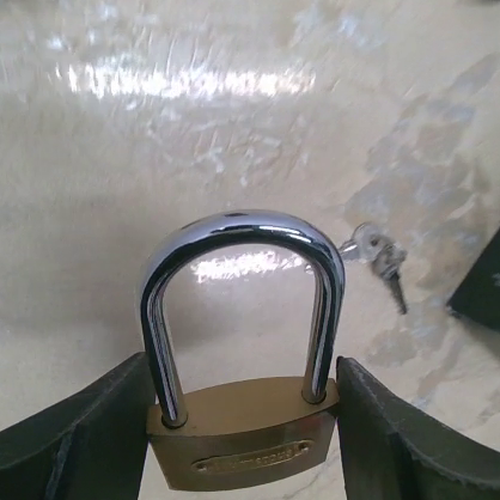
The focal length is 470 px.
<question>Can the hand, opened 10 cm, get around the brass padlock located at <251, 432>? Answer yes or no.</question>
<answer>yes</answer>
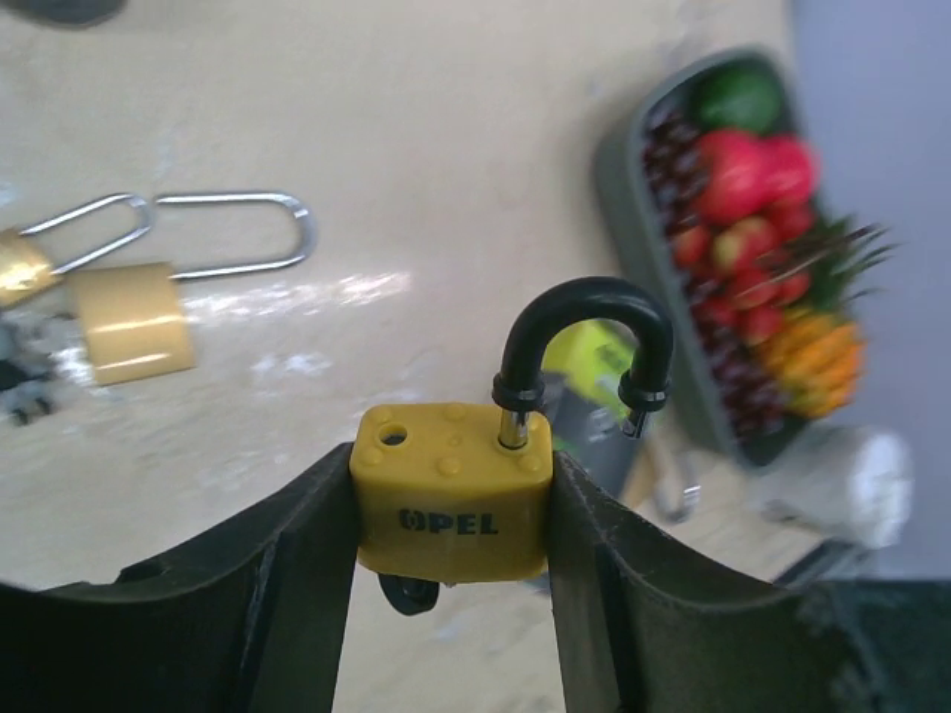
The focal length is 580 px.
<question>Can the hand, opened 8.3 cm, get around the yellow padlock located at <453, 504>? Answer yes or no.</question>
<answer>yes</answer>
